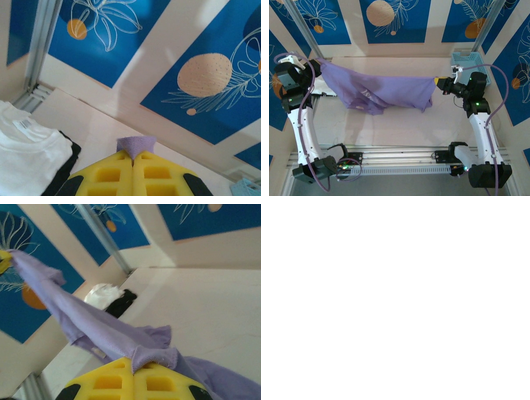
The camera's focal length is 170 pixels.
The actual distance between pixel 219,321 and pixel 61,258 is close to 0.715 m.
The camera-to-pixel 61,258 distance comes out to 0.814 m.
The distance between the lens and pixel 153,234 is 0.708 m.
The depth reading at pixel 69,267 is 0.843 m.
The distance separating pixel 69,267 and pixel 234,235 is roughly 0.694 m.
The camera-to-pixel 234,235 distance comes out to 0.502 m.
